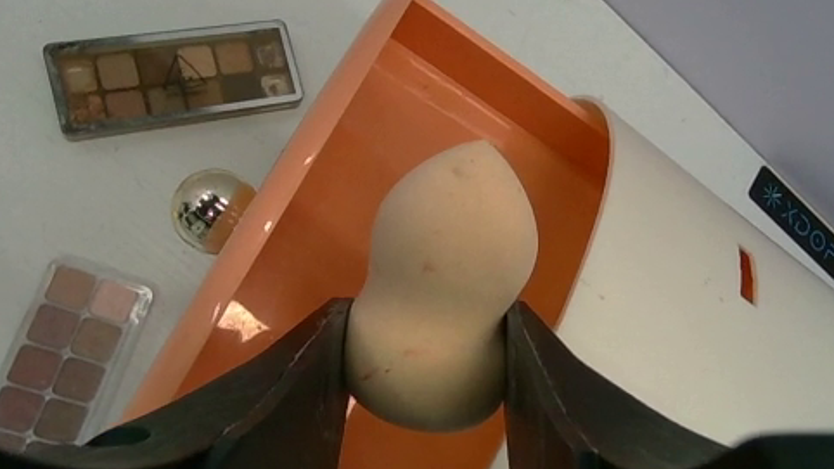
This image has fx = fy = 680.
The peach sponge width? 3.0 cm
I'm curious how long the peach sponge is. 5.9 cm
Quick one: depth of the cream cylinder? 18.7 cm
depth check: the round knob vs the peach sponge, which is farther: the round knob
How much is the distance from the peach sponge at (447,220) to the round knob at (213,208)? 8.1 cm
